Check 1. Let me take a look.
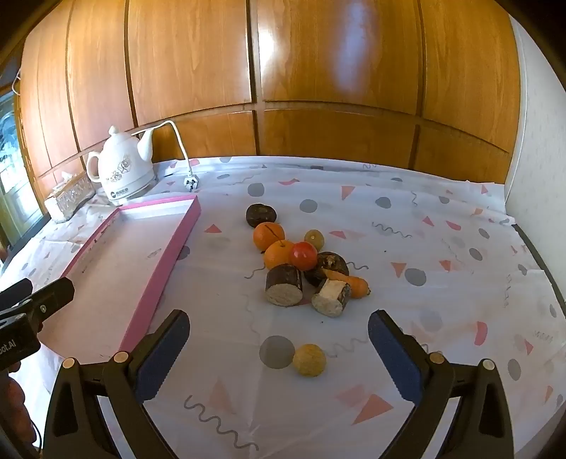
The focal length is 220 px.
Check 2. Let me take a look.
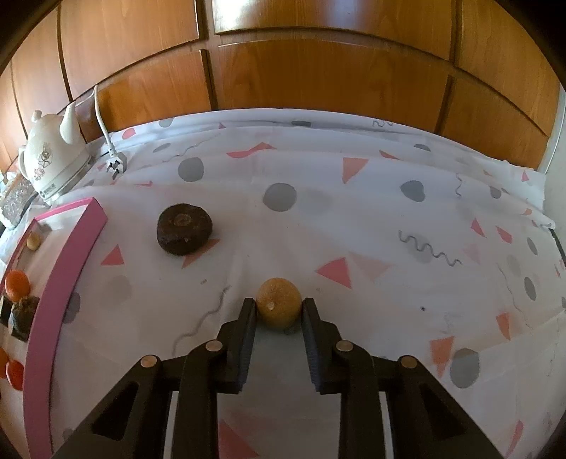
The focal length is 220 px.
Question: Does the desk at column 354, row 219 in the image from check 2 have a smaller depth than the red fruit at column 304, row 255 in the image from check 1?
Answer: yes

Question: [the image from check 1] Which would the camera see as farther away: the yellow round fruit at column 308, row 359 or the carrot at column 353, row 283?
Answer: the carrot

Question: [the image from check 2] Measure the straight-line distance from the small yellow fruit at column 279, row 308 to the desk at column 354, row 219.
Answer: 10.3 centimetres

